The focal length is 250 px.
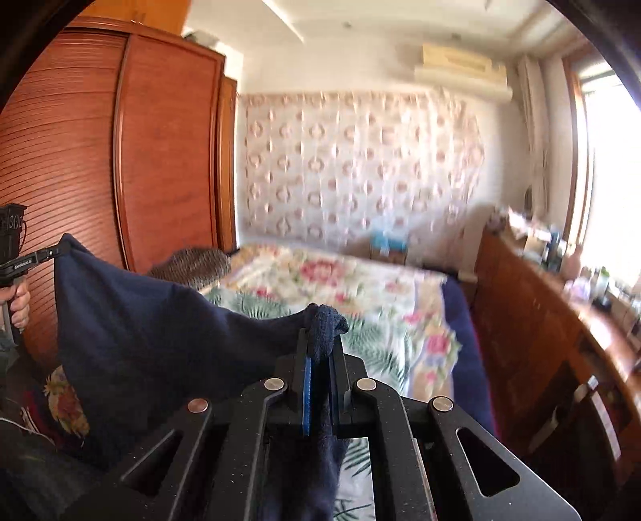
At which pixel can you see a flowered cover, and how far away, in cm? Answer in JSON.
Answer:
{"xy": [361, 289], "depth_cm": 128.7}

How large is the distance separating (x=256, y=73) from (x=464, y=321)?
2.879 m

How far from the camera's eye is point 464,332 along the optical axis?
96.0 cm

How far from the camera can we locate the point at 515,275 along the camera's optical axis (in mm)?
1224

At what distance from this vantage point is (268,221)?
2506mm

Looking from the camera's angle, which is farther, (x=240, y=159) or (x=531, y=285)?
(x=240, y=159)

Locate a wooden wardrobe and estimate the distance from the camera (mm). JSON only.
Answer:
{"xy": [120, 160], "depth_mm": 741}

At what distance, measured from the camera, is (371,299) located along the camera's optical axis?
3.924ft

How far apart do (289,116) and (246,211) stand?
109.5 cm

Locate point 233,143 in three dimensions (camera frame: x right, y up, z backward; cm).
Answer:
(-88.6, 138.8, -225.0)

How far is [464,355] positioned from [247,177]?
242.6 centimetres

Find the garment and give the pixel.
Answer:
[152,341]

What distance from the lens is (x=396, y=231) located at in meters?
2.189

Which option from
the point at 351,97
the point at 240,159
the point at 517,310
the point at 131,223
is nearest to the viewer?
the point at 131,223

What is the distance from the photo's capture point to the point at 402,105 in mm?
1726

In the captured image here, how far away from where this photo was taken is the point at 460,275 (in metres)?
2.014

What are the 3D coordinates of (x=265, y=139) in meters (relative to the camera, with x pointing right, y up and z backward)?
(-0.515, 1.350, -2.164)

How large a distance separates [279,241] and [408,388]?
2.107 m

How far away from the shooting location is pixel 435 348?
0.868 metres
